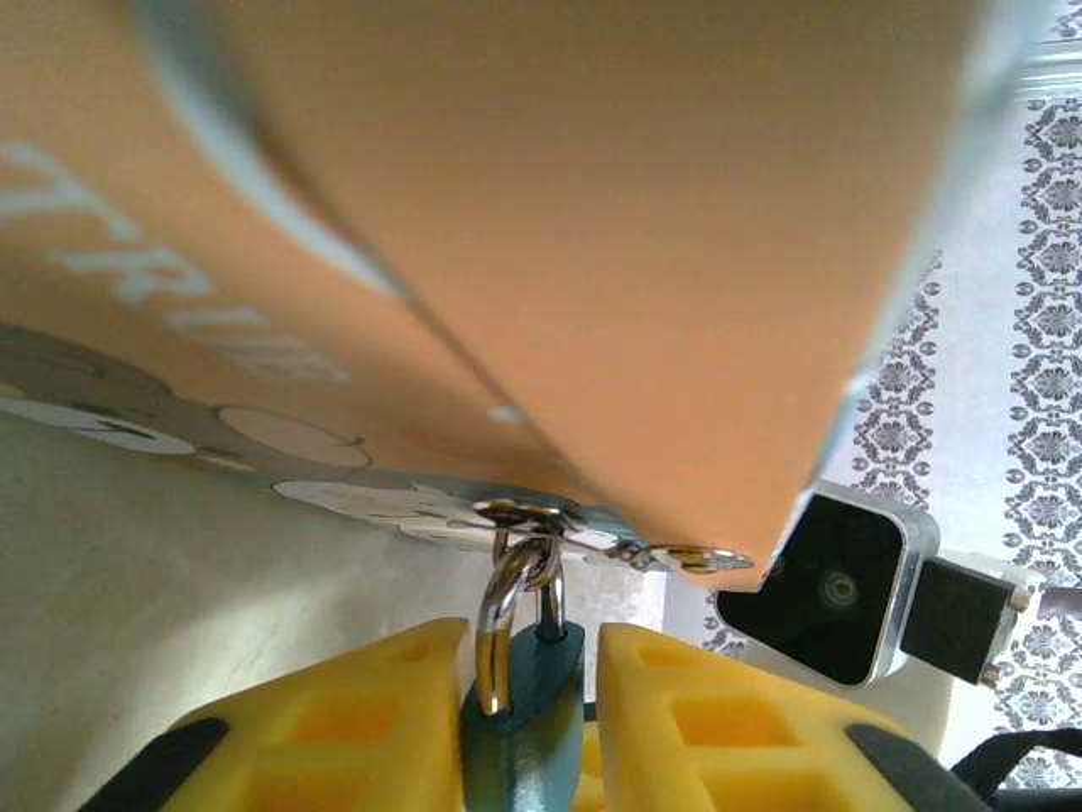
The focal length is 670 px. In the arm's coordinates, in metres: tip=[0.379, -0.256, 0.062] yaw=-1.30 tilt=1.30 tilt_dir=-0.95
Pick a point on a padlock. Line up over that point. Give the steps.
Padlock: pixel (519, 719)
Going straight down, the gripper lands at: (535, 654)
Offset right in the picture ~ -0.014 m
Offset up in the picture ~ -0.001 m
Picture right, in the arm's axes = (cos(yaw), sin(yaw)) = (cos(-1.30), sin(-1.30)) = (0.267, -0.964)
Picture up, in the arm's axes = (-sin(yaw), cos(yaw)) = (0.964, 0.267)
Move = offset right * picture right + offset up * picture up = -0.014 * (0.267, -0.964) + (-0.001) * (0.964, 0.267) = (-0.005, 0.013) m
Target = tip + move = (0.379, -0.256) + (-0.005, 0.013) = (0.374, -0.243) m
Length of the move = sqrt((-0.005)**2 + 0.013**2) = 0.014 m
Lined up already (within 0.02 m)? 0.014 < 0.02, so yes
